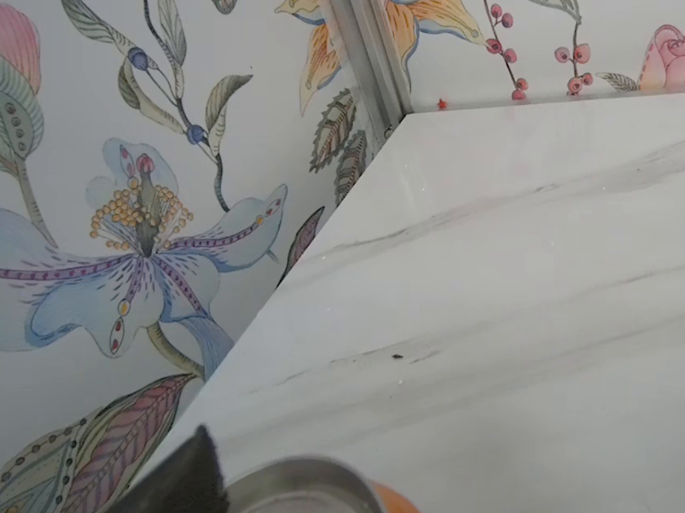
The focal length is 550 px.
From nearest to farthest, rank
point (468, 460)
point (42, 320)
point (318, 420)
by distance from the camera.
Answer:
point (468, 460), point (318, 420), point (42, 320)

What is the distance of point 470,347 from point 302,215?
24.6 centimetres

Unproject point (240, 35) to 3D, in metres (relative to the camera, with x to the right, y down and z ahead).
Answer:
(-0.073, -0.157, 0.429)

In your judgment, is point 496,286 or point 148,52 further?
point 148,52

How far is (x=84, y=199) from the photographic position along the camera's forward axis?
0.355 meters

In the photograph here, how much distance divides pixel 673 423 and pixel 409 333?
0.142 meters

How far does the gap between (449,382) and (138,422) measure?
0.206 meters

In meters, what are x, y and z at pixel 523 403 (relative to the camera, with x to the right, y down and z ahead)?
(0.083, 0.062, 0.250)

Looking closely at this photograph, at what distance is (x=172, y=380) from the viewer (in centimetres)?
41.1

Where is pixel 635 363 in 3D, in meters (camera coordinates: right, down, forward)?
(0.133, 0.048, 0.238)

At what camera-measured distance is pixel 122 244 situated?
376 millimetres

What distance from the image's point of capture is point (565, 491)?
216 mm

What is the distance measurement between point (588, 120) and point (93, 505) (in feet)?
1.277

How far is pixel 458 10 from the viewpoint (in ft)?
1.582

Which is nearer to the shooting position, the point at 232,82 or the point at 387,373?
the point at 387,373

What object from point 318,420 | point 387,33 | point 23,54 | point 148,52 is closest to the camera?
point 318,420

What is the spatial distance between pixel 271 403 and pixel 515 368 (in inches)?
5.03

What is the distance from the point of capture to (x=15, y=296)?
335 millimetres

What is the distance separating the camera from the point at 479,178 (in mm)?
397

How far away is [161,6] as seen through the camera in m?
0.376

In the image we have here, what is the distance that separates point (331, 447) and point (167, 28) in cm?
26.6

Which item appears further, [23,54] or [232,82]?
[232,82]

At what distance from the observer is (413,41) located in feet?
1.722
